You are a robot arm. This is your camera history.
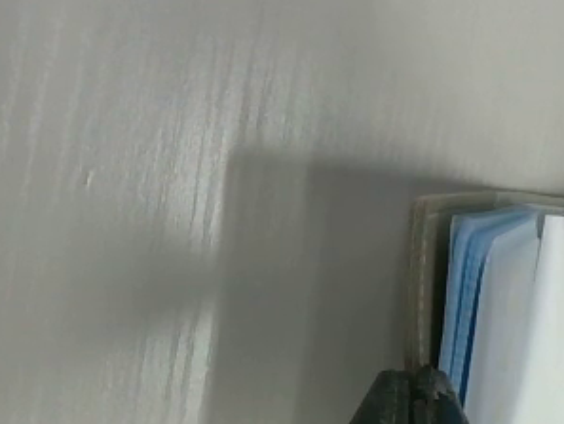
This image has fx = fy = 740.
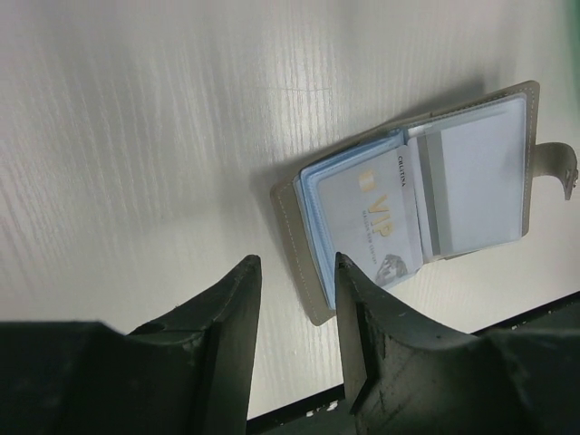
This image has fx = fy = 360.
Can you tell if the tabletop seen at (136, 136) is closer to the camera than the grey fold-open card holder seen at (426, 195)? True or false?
true
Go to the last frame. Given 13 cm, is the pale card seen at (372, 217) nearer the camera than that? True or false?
false
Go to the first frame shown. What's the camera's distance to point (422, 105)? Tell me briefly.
Approximately 18.3 cm.
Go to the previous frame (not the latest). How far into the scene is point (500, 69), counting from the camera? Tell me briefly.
Approximately 19.2 cm.
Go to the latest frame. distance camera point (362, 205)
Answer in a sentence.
It's 19.4 cm away.
